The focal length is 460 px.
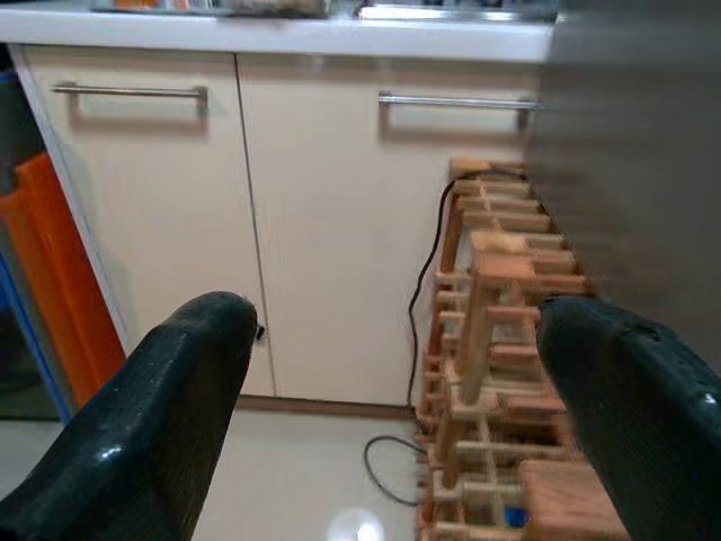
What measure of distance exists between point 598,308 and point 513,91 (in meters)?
0.567

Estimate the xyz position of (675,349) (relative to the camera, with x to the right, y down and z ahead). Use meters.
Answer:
(0.048, 0.013, 0.070)

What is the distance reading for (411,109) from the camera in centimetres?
60.3

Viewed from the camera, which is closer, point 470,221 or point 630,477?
point 630,477

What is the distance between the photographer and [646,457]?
69mm

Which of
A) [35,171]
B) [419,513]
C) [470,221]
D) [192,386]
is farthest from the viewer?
[419,513]

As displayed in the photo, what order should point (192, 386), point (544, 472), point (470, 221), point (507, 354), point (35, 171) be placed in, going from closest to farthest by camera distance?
point (192, 386) → point (544, 472) → point (507, 354) → point (470, 221) → point (35, 171)

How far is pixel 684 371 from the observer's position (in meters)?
0.065

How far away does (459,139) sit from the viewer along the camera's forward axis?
62.1 centimetres

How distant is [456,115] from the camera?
60.2 centimetres

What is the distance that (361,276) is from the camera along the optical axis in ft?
2.490

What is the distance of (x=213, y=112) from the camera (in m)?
0.625

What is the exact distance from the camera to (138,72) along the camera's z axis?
0.605 m

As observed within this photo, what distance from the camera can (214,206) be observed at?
70.9 centimetres

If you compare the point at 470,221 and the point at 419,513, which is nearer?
the point at 470,221

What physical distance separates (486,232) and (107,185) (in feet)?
1.896

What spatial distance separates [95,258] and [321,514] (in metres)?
0.608

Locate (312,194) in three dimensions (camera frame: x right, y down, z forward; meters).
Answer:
(-0.071, -0.104, 0.683)

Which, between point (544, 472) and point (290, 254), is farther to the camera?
point (290, 254)

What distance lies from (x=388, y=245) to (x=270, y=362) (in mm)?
355

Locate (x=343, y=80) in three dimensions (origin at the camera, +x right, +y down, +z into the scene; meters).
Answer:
(-0.022, -0.237, 0.589)

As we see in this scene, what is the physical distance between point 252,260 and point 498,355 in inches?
17.84

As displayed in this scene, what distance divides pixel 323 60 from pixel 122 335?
2.111ft
